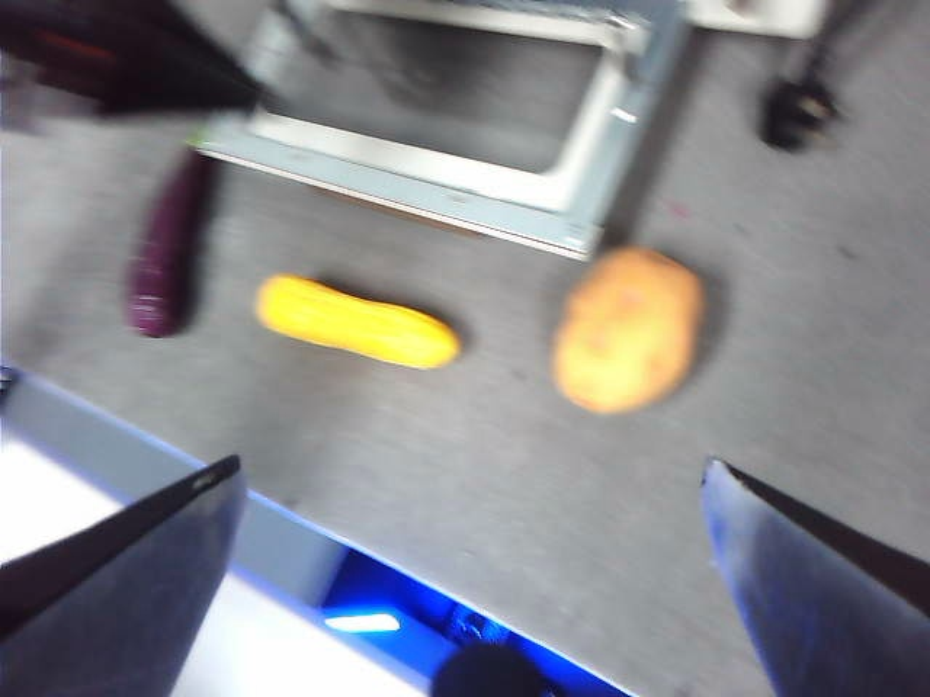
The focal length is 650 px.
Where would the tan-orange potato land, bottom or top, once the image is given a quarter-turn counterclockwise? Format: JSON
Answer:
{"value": "top"}
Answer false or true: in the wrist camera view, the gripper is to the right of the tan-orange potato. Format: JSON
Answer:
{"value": "false"}
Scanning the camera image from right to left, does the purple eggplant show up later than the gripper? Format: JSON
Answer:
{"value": "yes"}
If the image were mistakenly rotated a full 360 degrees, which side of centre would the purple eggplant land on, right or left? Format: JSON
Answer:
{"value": "left"}
